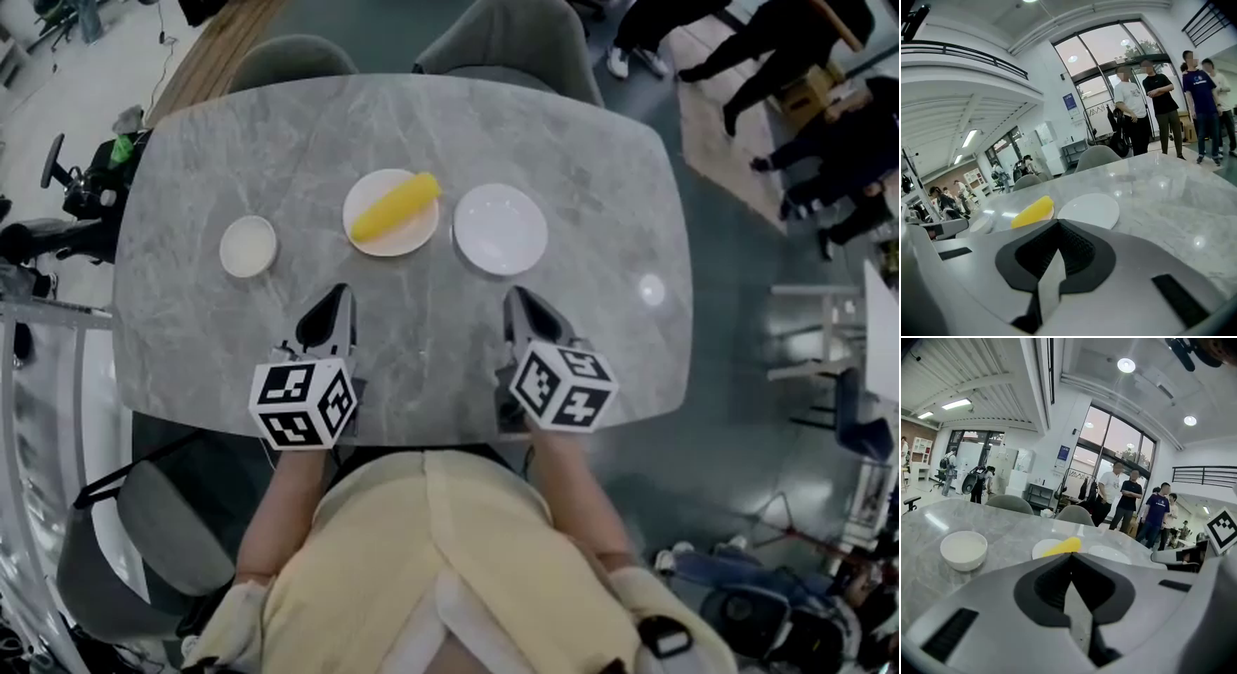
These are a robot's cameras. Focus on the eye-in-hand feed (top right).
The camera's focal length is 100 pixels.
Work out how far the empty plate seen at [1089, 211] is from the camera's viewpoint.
approx. 25.5 cm
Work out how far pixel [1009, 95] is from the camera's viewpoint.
approx. 176.7 cm
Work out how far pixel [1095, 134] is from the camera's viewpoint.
approx. 296.8 cm
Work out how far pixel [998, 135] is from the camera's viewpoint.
approx. 374.9 cm
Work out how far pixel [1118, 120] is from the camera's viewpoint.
approx. 149.6 cm
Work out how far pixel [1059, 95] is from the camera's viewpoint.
approx. 270.4 cm
